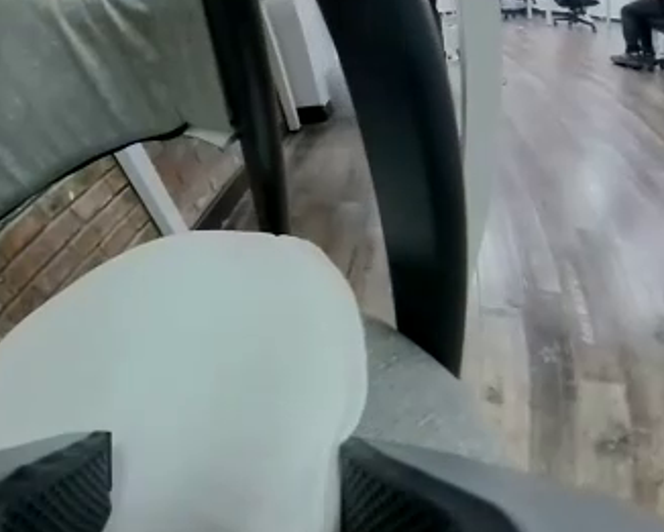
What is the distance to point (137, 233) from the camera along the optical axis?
690 mm

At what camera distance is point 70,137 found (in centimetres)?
20.4

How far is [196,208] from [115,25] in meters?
0.822

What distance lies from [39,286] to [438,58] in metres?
0.699

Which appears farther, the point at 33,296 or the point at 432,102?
the point at 33,296

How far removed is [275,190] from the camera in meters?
0.218

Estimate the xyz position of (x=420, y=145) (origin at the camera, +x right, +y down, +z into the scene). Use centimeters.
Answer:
(3.2, -4.1, 10.9)

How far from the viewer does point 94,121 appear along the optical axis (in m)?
0.203

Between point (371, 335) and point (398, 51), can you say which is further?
point (371, 335)

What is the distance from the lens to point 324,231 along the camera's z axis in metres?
0.957

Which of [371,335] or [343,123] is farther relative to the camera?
[343,123]

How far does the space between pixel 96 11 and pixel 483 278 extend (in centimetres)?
83.3

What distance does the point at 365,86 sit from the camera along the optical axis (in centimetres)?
10.7

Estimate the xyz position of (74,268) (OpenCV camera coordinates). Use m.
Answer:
(-0.547, -0.004, 0.507)

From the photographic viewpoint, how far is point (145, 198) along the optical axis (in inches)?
26.31

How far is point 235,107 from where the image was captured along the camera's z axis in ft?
0.582

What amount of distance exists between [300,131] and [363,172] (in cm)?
61.7

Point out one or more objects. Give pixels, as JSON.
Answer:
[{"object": "cushion", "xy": [190, 384]}]
